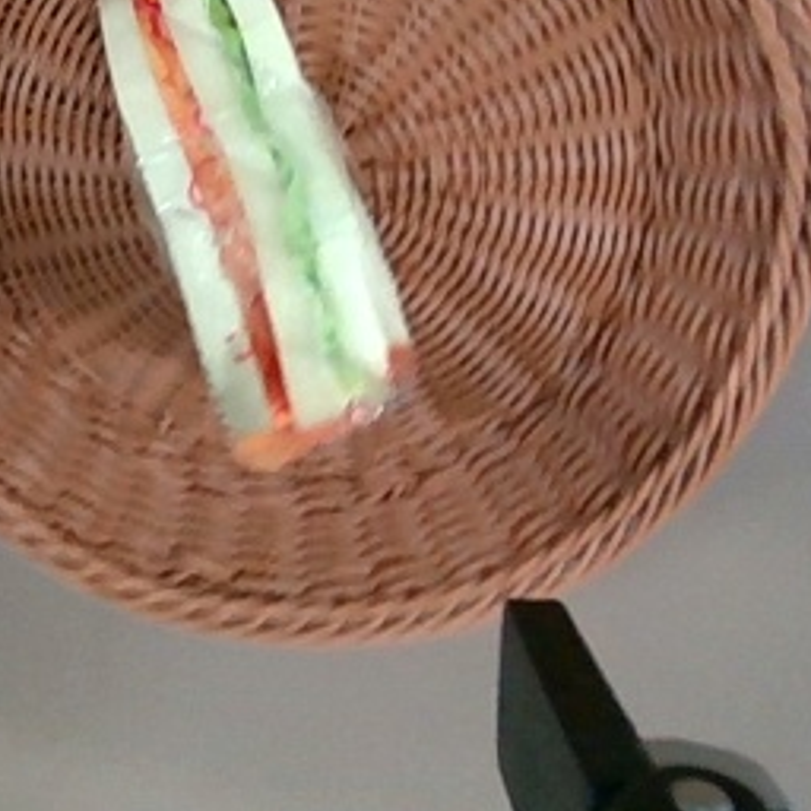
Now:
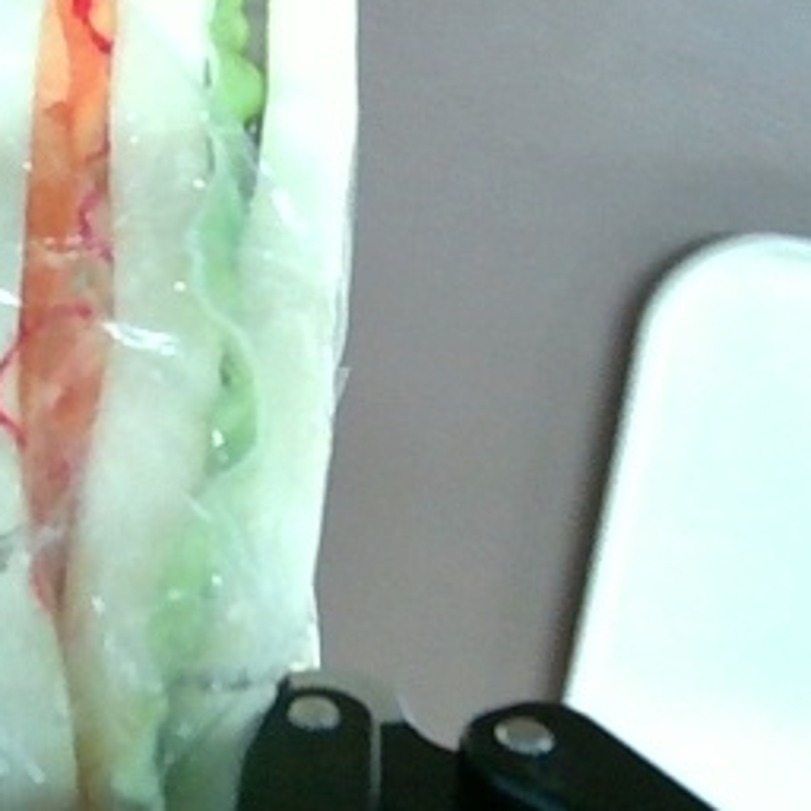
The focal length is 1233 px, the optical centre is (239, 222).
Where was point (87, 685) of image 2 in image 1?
moved
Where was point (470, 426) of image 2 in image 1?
out of view
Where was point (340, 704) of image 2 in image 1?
on the gripper
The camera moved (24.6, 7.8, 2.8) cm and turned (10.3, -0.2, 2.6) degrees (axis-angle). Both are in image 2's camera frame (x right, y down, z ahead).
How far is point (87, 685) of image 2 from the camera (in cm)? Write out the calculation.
Same point in image 1: it moved, so can't triangulate
Depth by eye ≈ 10.8 cm
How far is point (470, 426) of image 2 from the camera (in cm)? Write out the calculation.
Same point in image 1: out of view, so can't triangulate
Depth by eye ≈ 36.3 cm
